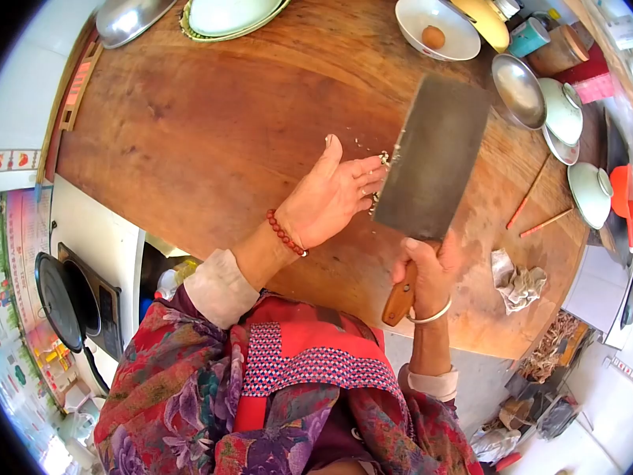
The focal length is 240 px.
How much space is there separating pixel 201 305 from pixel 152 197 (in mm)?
287

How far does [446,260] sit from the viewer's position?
9.47 inches

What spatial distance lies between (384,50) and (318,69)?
0.395 feet

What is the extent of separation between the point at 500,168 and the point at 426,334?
33.3cm

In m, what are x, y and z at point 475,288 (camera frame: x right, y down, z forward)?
(0.312, 0.103, 0.398)

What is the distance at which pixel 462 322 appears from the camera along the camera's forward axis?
423mm

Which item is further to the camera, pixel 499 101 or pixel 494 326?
pixel 494 326

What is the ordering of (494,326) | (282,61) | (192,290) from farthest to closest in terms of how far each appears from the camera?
(494,326), (282,61), (192,290)

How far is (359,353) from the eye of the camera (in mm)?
221

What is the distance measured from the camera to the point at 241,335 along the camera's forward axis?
0.253m

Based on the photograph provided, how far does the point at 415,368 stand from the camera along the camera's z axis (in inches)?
10.89

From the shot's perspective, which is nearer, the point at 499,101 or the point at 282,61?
the point at 499,101

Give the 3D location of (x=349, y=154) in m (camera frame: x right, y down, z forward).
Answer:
(0.049, -0.129, 0.358)

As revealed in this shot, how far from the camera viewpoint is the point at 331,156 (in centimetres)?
23.0

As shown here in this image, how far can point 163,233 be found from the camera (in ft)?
1.331

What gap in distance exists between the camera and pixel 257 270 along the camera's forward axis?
257 millimetres

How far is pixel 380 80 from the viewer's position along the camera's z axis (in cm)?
32.6

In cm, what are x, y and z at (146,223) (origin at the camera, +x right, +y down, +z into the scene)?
(-34.4, -2.8, 40.4)

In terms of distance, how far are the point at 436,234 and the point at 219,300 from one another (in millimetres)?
252

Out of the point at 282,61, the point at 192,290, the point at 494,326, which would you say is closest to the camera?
the point at 192,290

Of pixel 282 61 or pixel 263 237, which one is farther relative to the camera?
pixel 282 61

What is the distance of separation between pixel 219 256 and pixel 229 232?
13.8cm

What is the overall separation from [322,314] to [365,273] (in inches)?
3.99
